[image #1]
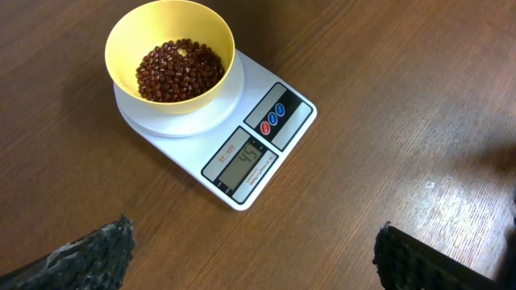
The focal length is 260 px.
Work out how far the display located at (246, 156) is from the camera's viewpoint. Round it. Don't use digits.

Twenty-eight centimetres

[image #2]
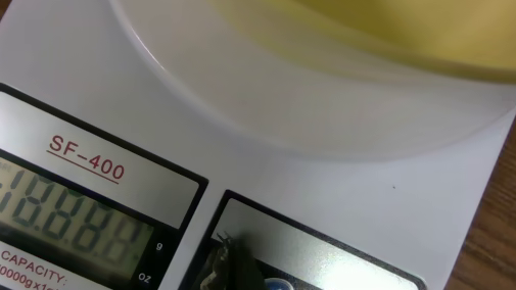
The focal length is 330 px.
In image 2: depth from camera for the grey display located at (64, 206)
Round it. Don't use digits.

Nine centimetres

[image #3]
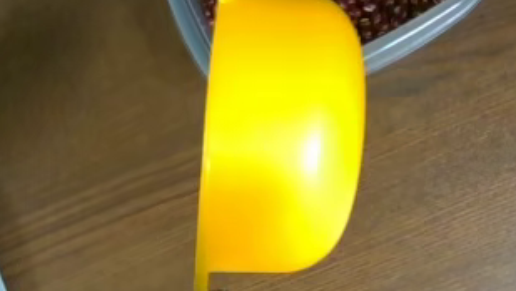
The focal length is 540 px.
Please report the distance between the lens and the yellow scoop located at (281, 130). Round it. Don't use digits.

Ten centimetres

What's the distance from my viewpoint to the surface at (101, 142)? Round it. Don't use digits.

Thirty-six centimetres

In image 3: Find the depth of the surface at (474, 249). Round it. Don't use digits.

Thirty-three centimetres

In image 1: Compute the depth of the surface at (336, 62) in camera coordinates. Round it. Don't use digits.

Thirty-six centimetres

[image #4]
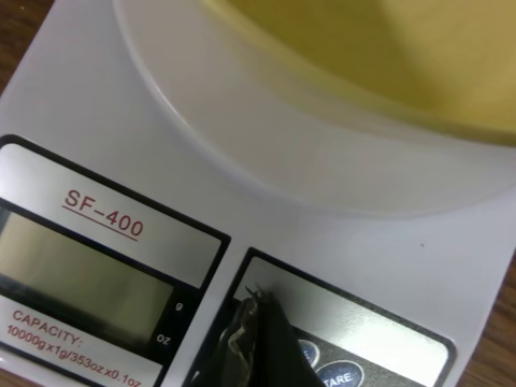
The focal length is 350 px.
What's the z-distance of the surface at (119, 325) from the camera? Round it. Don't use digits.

Ten centimetres

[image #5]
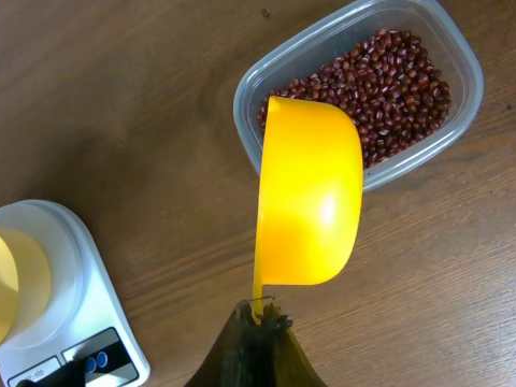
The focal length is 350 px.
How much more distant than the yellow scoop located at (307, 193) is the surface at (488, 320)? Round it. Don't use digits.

Eighteen centimetres

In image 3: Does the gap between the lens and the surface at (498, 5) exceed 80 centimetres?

Nope

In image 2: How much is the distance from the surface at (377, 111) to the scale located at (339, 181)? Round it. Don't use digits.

Two centimetres

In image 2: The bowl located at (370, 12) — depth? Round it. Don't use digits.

Nine centimetres

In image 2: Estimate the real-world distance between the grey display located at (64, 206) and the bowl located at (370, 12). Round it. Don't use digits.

Ten centimetres

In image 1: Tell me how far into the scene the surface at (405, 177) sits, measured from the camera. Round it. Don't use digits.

Thirty-one centimetres

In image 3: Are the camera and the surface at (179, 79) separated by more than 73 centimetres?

Nope

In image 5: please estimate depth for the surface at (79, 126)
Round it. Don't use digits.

Thirty-nine centimetres

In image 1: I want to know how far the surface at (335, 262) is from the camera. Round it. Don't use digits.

Twenty-seven centimetres

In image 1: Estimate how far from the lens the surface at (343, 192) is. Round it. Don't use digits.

Thirty centimetres

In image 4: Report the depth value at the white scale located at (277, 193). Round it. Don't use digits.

Nine centimetres

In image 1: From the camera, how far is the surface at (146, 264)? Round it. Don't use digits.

Twenty-six centimetres

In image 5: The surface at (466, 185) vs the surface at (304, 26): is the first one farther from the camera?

Nope

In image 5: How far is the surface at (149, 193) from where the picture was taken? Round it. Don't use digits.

Thirty-six centimetres

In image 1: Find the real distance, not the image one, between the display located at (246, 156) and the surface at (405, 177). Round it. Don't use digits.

Nineteen centimetres

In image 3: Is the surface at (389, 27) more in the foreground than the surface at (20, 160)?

Yep

